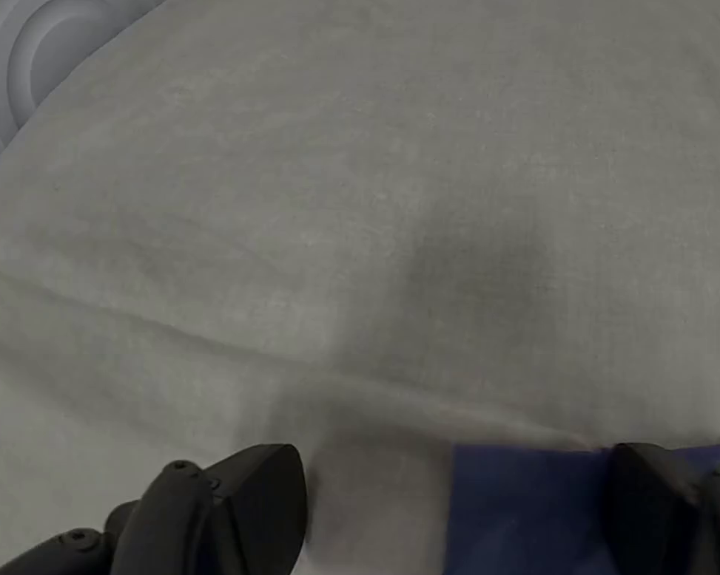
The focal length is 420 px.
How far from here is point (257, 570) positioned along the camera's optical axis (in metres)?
0.084

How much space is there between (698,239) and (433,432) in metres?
0.126

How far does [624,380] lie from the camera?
0.112 m

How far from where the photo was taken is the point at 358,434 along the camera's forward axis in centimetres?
12.7

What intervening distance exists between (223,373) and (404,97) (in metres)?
0.164

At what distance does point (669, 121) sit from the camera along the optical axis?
16.1 centimetres

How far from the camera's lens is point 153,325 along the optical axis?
17.1 cm

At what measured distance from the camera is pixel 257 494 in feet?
0.304

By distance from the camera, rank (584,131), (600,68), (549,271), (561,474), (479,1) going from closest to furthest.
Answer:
(561,474) < (549,271) < (584,131) < (600,68) < (479,1)

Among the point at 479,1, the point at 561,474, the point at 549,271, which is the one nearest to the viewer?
the point at 561,474

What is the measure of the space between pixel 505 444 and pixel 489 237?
7.7 centimetres

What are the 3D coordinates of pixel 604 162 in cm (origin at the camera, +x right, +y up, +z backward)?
(10.6, 5.6, -15.7)

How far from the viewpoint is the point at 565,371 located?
119mm

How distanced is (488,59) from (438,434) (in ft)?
0.700

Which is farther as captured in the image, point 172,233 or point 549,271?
point 172,233

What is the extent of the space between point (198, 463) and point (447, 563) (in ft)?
0.288

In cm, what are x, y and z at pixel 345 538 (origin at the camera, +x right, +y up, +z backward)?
(-0.7, -7.4, -11.2)

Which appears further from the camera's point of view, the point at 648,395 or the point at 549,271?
the point at 549,271

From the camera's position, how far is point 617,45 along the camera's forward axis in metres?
0.207

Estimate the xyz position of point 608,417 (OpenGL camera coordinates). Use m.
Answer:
(0.073, -0.041, -0.108)

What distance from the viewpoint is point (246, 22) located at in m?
0.342

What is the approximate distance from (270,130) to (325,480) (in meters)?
0.181
